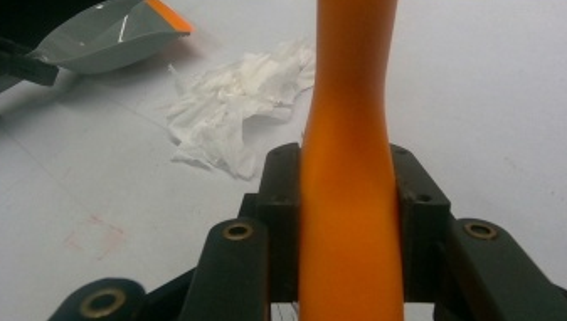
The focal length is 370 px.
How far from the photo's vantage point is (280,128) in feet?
0.956

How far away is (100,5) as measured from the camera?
0.485 m

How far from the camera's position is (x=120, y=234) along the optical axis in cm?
26.8

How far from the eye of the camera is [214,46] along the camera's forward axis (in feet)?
1.375

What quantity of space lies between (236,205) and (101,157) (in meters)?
0.156

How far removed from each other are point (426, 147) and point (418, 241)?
0.182 meters

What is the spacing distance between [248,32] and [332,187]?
373mm

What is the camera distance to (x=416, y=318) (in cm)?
18.3

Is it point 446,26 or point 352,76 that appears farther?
point 446,26

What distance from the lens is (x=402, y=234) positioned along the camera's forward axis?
0.250ft

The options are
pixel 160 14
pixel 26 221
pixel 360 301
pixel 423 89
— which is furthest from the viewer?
pixel 160 14

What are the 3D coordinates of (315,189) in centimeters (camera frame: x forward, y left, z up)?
(8.3, -0.7, -0.6)

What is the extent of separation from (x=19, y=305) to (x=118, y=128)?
167 mm

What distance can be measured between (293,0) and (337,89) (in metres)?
0.389

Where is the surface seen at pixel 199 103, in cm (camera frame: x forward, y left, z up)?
(30.7, 6.9, 4.8)

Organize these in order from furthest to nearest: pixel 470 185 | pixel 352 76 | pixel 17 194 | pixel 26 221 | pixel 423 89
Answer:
pixel 17 194 > pixel 26 221 > pixel 423 89 > pixel 470 185 > pixel 352 76

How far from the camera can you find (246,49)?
0.395 metres

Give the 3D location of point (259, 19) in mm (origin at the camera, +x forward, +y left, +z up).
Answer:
(435, 28, 169)

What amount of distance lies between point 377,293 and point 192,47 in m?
0.412

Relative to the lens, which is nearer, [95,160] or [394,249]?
[394,249]

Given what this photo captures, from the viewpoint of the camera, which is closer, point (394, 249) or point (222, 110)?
point (394, 249)

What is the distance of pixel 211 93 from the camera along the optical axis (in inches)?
12.06

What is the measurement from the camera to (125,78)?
0.423 metres
